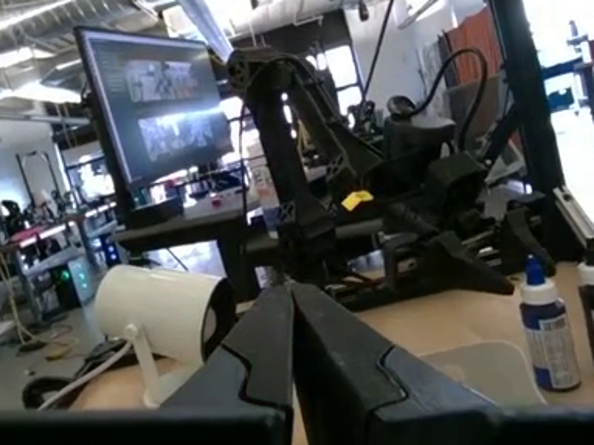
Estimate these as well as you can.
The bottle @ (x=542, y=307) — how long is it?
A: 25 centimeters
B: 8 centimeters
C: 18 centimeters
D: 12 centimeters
D

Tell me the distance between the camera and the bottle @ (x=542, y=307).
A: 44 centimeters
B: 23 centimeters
A

